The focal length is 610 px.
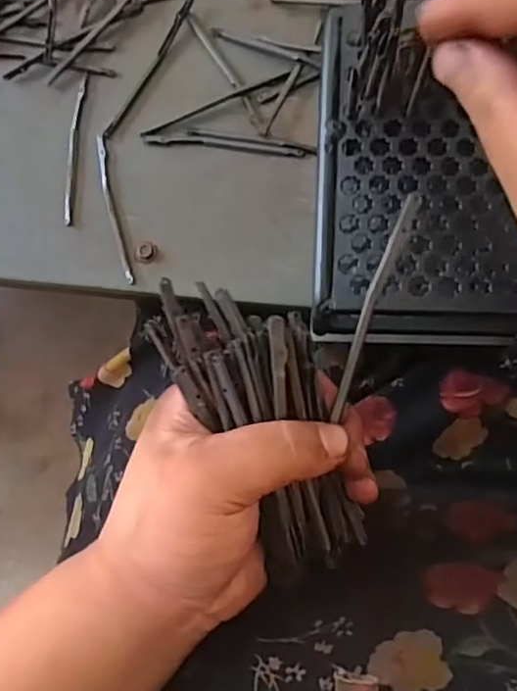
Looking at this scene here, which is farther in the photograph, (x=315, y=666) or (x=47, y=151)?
(x=47, y=151)

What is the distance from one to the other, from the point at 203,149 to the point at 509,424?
0.242 m

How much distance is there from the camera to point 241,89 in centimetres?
38.1

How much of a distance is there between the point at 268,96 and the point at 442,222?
16.3 cm

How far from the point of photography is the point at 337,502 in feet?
0.812

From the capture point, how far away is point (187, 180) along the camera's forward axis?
0.374 meters

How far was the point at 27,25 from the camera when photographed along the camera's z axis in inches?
15.98

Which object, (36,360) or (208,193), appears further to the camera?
(36,360)

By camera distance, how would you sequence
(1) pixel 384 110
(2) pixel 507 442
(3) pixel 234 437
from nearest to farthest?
(3) pixel 234 437 → (1) pixel 384 110 → (2) pixel 507 442

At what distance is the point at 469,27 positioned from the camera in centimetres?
18.9

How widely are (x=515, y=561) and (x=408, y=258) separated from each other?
5.42 inches

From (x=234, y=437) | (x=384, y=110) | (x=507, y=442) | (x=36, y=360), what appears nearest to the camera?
(x=234, y=437)

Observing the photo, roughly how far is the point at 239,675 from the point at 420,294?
0.172 metres

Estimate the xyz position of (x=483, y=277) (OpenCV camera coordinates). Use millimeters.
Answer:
(92, -27, 259)

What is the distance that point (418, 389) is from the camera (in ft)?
1.178

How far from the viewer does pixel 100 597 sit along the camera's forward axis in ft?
0.735

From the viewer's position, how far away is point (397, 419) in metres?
0.350

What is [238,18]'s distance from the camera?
1.276ft

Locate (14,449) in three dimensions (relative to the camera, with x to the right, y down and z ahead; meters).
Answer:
(-0.361, 0.153, 0.886)

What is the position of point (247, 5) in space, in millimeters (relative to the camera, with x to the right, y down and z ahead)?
(-7, -207, 389)

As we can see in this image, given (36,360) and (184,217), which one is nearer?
(184,217)

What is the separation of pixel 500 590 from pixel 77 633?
0.169 metres

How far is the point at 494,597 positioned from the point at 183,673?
0.434 ft
